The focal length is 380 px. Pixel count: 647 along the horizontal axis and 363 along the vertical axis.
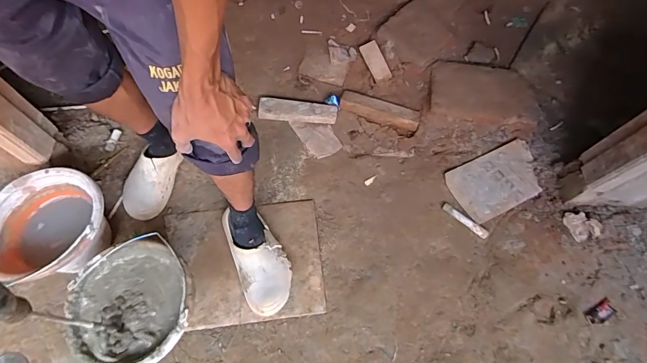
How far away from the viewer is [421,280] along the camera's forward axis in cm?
96.7

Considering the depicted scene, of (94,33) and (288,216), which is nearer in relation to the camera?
(94,33)

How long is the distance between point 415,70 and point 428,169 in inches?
13.90

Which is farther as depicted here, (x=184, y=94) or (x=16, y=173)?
(x=16, y=173)

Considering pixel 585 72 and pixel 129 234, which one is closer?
pixel 129 234

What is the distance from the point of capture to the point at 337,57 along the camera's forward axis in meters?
1.239

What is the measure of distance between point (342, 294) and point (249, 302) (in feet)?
0.747

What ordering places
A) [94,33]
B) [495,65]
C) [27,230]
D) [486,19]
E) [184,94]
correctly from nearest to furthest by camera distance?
[184,94] → [94,33] → [27,230] → [495,65] → [486,19]

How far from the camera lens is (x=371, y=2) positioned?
4.490 ft

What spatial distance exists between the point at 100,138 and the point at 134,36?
0.726 meters

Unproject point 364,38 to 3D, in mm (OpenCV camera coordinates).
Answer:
(140, -490, 1294)

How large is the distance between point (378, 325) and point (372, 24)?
98.4 cm

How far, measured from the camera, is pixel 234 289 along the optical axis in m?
0.938

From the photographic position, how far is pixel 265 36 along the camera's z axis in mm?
1270

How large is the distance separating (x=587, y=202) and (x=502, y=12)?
763 mm

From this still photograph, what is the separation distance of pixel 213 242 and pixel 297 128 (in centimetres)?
41.0

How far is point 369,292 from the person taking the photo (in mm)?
942

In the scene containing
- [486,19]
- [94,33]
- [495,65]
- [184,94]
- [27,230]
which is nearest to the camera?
[184,94]

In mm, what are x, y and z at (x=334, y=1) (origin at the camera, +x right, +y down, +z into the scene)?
(41, -643, 1348)

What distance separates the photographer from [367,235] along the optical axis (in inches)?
39.89

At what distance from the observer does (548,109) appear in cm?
117.3

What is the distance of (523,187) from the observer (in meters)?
1.053

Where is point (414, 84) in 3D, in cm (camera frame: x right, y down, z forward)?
(29.6, -31.4, 122.5)
